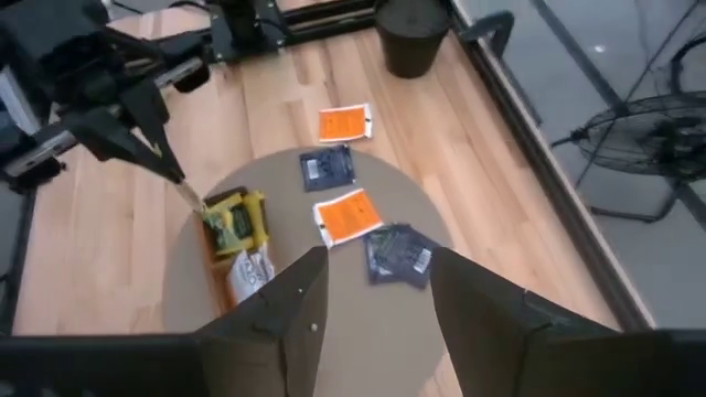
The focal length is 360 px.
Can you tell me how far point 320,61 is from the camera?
24.78 inches

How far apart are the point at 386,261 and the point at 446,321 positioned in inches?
14.25

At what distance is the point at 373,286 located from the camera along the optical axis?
1.462ft

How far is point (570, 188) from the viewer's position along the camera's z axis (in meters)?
0.479

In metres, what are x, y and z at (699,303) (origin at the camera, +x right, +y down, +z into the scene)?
(1.159, 0.341, 1.171)

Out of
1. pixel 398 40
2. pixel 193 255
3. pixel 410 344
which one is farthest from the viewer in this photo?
pixel 398 40

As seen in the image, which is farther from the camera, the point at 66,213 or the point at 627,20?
the point at 627,20

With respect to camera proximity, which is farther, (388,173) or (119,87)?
(388,173)

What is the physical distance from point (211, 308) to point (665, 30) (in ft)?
7.799

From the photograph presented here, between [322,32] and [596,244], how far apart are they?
546 millimetres

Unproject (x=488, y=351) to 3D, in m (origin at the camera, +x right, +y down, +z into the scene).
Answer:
(0.028, 0.031, 0.073)

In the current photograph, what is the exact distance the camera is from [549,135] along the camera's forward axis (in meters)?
1.514

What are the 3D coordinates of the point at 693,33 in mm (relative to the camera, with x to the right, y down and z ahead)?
(1667, -810, 1721)

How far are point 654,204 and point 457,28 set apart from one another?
1.227 metres

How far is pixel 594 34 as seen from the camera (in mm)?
1764

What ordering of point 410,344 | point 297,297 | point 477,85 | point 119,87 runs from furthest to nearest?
1. point 477,85
2. point 410,344
3. point 119,87
4. point 297,297

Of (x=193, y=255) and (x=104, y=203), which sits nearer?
(x=193, y=255)

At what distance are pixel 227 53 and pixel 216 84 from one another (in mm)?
57

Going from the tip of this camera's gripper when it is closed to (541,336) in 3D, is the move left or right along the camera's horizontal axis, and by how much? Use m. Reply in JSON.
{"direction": "right", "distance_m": 0.020}

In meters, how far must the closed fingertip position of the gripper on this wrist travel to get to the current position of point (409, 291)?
0.350

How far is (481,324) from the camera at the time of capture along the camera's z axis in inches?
2.95

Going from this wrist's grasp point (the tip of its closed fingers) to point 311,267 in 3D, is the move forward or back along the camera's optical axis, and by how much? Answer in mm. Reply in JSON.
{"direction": "back", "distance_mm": 22}

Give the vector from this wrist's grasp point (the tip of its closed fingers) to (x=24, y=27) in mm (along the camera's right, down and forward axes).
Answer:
(-214, -128, 113)

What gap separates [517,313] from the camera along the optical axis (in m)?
0.065

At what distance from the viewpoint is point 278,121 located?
22.60 inches

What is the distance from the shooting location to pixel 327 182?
51.3 cm

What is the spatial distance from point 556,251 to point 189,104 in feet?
1.976
